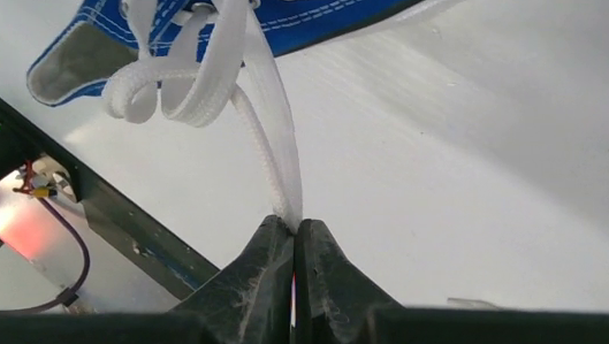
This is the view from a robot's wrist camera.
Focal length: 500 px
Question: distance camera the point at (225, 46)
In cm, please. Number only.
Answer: 11.7

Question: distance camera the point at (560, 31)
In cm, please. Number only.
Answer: 16.5

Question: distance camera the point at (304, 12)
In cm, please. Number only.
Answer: 17.0

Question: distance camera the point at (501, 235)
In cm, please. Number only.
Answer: 23.7

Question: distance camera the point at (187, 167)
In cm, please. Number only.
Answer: 37.4

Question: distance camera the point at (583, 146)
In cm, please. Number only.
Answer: 18.6

